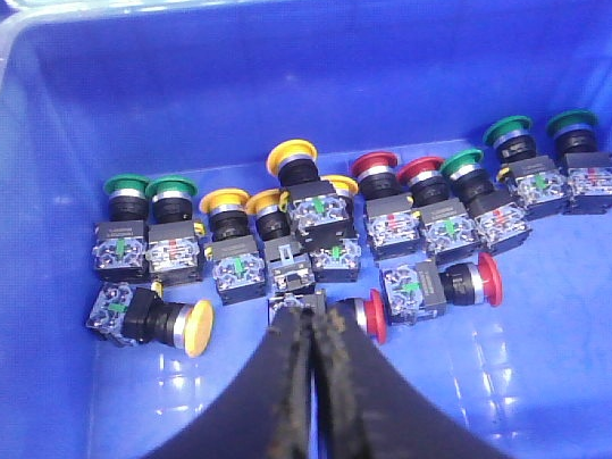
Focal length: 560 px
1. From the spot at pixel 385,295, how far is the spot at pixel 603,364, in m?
Around 0.147 meters, point to point.
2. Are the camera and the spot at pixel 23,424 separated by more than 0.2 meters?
Yes
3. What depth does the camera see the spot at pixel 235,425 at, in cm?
I'd say 6.9 centimeters.
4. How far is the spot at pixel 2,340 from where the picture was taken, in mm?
The depth is 276 millimeters.
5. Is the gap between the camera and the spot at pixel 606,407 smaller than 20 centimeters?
No
